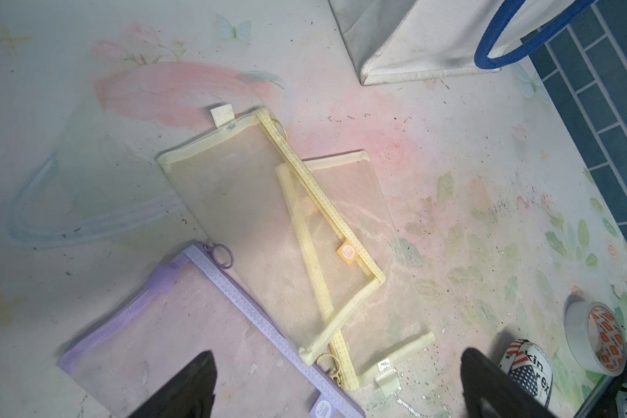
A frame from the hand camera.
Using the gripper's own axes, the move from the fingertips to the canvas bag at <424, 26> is 0.099 metres to the right, 0.137 metres up and 0.284 metres forward.
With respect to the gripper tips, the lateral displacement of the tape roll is 0.347 metres to the right.
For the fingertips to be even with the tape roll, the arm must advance 0.164 metres.
